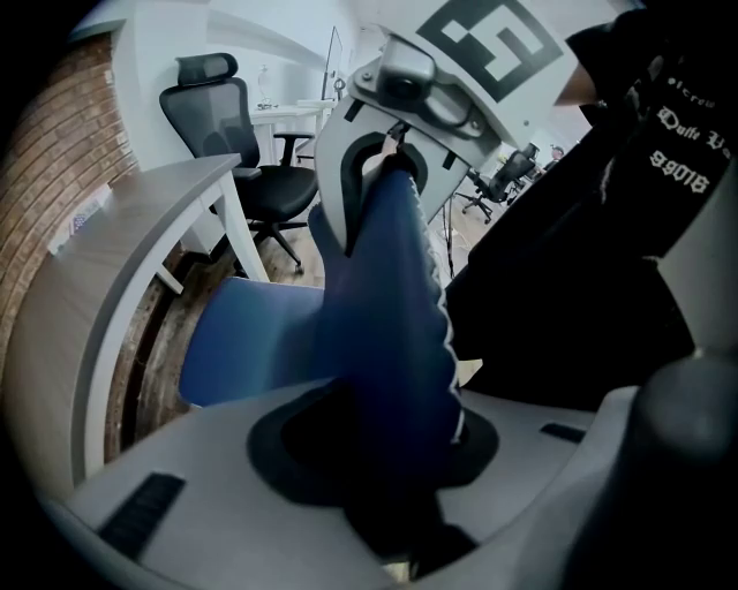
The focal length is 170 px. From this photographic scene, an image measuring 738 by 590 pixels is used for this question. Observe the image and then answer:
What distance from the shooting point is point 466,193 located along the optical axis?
6.965 feet

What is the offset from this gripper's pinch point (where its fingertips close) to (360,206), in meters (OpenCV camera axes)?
(-0.014, -0.123, 0.017)

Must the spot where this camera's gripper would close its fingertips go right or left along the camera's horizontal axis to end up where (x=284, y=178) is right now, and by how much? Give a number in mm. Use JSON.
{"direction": "left", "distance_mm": 448}

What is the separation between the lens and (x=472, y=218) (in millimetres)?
1830

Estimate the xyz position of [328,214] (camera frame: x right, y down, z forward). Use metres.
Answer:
(-0.031, -0.061, 0.123)

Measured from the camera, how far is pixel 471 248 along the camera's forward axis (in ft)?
4.928

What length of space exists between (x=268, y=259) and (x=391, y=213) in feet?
3.657

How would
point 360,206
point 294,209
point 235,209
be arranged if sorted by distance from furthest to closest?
point 294,209, point 235,209, point 360,206

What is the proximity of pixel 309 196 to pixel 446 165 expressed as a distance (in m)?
0.832

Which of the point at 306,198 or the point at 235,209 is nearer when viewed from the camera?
the point at 235,209

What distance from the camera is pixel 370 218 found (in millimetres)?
117

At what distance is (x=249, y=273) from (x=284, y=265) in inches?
17.57

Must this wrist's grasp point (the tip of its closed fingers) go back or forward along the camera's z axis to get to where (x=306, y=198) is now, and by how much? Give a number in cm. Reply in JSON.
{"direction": "forward", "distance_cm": 61.9}

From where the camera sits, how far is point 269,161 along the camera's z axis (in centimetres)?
143.2

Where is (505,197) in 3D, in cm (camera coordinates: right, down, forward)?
(161.1, -115.0, 156.5)

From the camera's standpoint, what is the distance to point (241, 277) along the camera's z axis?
0.881 metres

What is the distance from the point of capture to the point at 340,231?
0.131 meters

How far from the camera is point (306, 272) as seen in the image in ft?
3.266

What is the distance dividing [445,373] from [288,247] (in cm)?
104.6

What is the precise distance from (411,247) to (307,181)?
94.9 cm

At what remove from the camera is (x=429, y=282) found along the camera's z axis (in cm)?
8.1

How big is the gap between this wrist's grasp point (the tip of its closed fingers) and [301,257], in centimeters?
106.9

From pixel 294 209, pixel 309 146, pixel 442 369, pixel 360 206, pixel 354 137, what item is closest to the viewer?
pixel 442 369

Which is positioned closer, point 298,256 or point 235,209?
point 235,209

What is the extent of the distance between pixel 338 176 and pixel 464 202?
2.595m

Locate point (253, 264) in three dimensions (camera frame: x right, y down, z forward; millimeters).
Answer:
(-391, -104, 520)

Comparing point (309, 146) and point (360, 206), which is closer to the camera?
point (360, 206)
